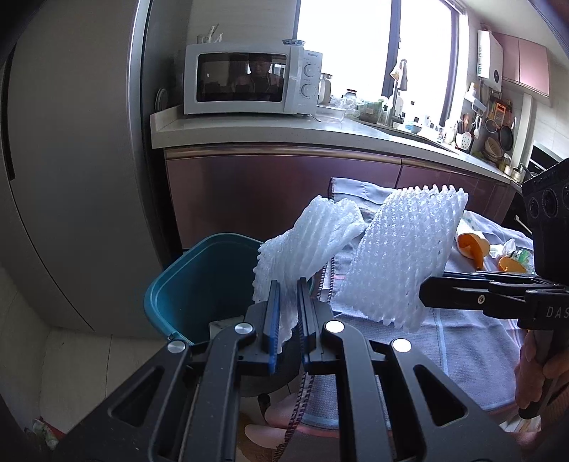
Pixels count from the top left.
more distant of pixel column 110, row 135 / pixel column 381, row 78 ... Pixel column 381, row 78
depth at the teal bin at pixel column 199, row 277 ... 12.9 inches
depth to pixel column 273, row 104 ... 24.0 inches
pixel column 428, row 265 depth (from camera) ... 4.4 inches
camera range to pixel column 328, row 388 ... 5.0 inches
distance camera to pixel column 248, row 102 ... 23.3 inches
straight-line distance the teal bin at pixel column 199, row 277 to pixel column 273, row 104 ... 21.9 inches
